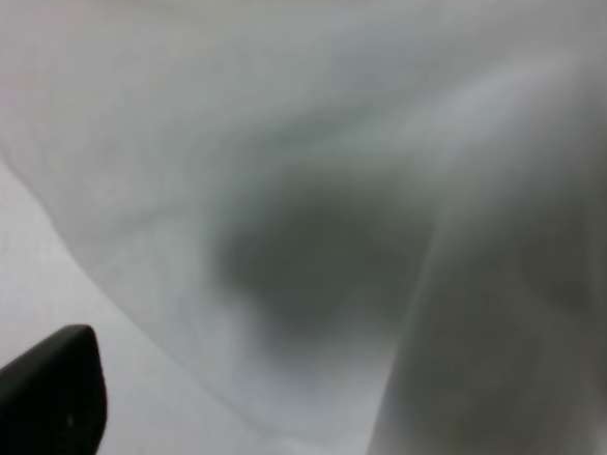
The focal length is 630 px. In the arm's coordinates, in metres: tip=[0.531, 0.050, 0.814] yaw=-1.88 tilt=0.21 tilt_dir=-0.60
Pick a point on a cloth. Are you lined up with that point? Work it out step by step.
Cloth: pixel (359, 182)
Going straight down, the gripper lands at: (332, 255)
Offset right in the picture ≈ 0.008 m
Offset up in the picture ≈ 0.024 m
Picture right, in the arm's axes = (cos(yaw), sin(yaw)) = (cos(-1.88), sin(-1.88)) = (-0.304, -0.953)
Picture up, in the arm's axes = (-sin(yaw), cos(yaw)) = (0.953, -0.304)
Move = offset right · picture right + offset up · picture up = 0.008 · (-0.304, -0.953) + 0.024 · (0.953, -0.304) = (0.020, -0.015) m
Goal = tip + move = (0.531, 0.050) + (0.020, -0.015) = (0.551, 0.035) m
Distance to move = √(0.020² + (-0.015)²) = 0.025 m
Lined up (within 0.02 m)? 0.025 ≥ 0.02, so no
